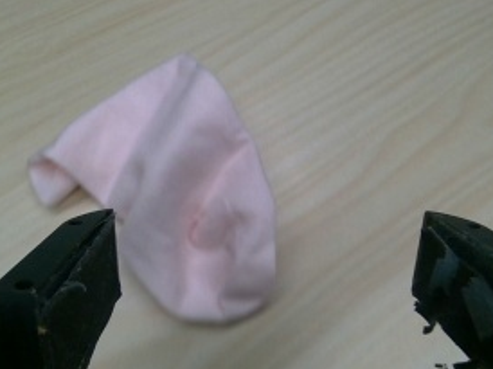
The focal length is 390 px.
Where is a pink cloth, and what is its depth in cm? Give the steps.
Location: (215, 224)
Edges: (104, 102), (243, 315)
Apparent size = sqrt((243 - 104)^2 + (315 - 102)^2) = 254 px
Physical size: about 12.4 cm
Depth = focal length * physical size / apparent size = 390 * 12.4 / 254 = 19.0 cm
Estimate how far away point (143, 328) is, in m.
0.170
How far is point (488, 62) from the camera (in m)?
0.236
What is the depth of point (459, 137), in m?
0.213
